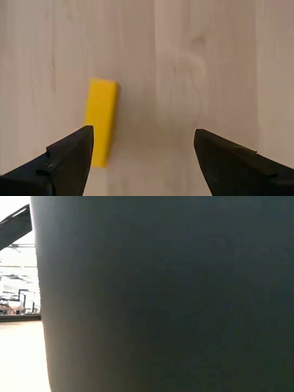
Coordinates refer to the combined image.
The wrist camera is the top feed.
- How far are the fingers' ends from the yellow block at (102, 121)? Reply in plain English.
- Looks like 7.5 centimetres.
